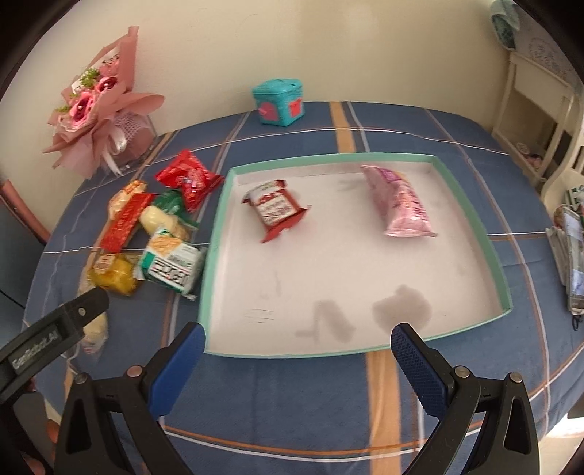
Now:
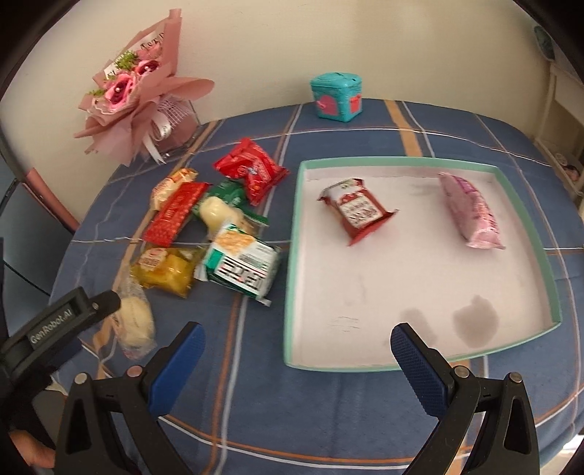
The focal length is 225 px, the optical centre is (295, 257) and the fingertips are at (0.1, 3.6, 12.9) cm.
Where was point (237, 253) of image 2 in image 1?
[167, 254]
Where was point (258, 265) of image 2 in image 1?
[184, 264]
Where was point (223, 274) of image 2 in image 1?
[154, 273]
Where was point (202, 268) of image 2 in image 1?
[139, 268]
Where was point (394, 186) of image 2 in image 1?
[322, 184]
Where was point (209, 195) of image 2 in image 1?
[153, 204]
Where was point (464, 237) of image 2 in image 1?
[388, 227]
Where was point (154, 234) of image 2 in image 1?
[107, 242]
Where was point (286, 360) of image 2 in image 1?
[205, 349]
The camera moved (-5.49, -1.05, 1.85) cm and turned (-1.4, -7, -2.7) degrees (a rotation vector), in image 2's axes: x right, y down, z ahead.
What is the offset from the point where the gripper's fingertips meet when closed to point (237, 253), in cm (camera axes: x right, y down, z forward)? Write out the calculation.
In image 1: (167, 254)
Lens distortion: too large to triangulate
Estimated depth ≈ 20.6 cm
Right of the camera = (x − centre x) × depth ÷ focal length = (237 − 295) × 20.6 ÷ 225 = -5.3 cm
Down from the camera = (y − centre y) × depth ÷ focal length = (253 − 257) × 20.6 ÷ 225 = -0.4 cm
Offset = (right, down, depth) − fingertips = (-5.3, -0.4, 20.6) − (0.1, 3.6, 12.9) = (-5.4, -4.0, 7.7) cm
Would closing now pinch that exact spot? no
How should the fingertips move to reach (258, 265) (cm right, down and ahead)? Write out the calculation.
In image 1: (184, 264)
Lens distortion: too large to triangulate
Estimated depth ≈ 20.8 cm
Right of the camera = (x − centre x) × depth ÷ focal length = (258 − 295) × 20.8 ÷ 225 = -3.4 cm
Down from the camera = (y − centre y) × depth ÷ focal length = (265 − 257) × 20.8 ÷ 225 = 0.7 cm
Offset = (right, down, depth) − fingertips = (-3.4, 0.7, 20.8) − (0.1, 3.6, 12.9) = (-3.5, -2.9, 7.9) cm
Would closing now pinch that exact spot? no
